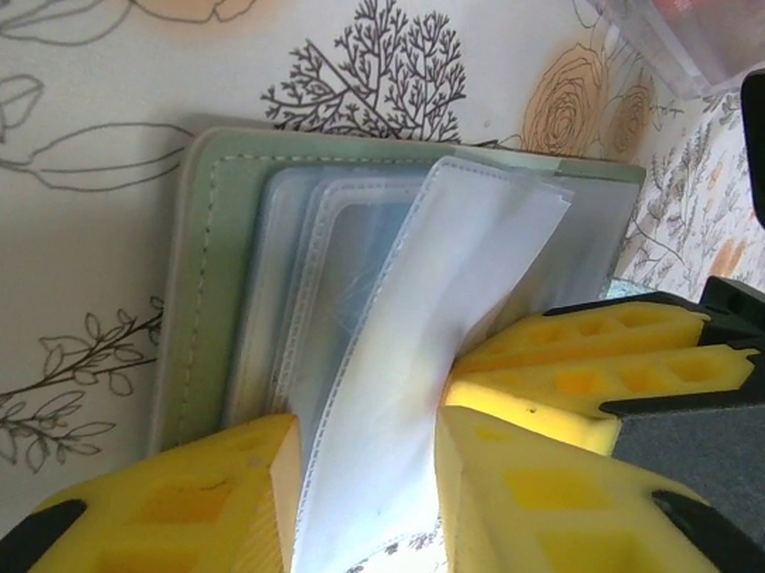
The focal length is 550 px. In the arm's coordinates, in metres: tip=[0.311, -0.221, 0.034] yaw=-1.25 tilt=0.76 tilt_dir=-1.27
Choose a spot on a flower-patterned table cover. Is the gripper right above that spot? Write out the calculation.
Flower-patterned table cover: at (75, 26)
Going straight down, the gripper lands at: (311, 391)
Offset right in the picture ≈ -0.026 m
Offset up in the picture ≈ 0.067 m
Picture right, in the arm's axes = (cos(yaw), sin(yaw)) = (cos(-1.25), sin(-1.25)) = (0.315, -0.949)
Picture up, in the arm's axes = (-sin(yaw), cos(yaw)) = (0.949, 0.315)
Move = offset right × picture right + offset up × picture up = -0.026 × (0.315, -0.949) + 0.067 × (0.949, 0.315) = (0.055, 0.046) m
Target = tip + move = (0.311, -0.221) + (0.055, 0.046) = (0.366, -0.175) m
Distance to move = √(0.055² + 0.046²) = 0.072 m
Lined up (within 0.02 m)? 0.072 ≥ 0.02, so no
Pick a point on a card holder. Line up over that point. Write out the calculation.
Card holder: at (460, 251)
Going straight down, the gripper lands at: (311, 391)
Offset right in the picture ≈ 0.039 m
Offset up in the picture ≈ 0.016 m
Picture right, in the arm's axes = (cos(yaw), sin(yaw)) = (cos(-1.25), sin(-1.25)) = (0.315, -0.949)
Picture up, in the arm's axes = (-sin(yaw), cos(yaw)) = (0.949, 0.315)
Move = offset right × picture right + offset up × picture up = 0.039 × (0.315, -0.949) + 0.016 × (0.949, 0.315) = (0.027, -0.032) m
Target = tip + move = (0.311, -0.221) + (0.027, -0.032) = (0.338, -0.253) m
Distance to move = √(0.027² + (-0.032)²) = 0.042 m
Lined up before the move (within 0.02 m)? 0.042 ≥ 0.02, so no
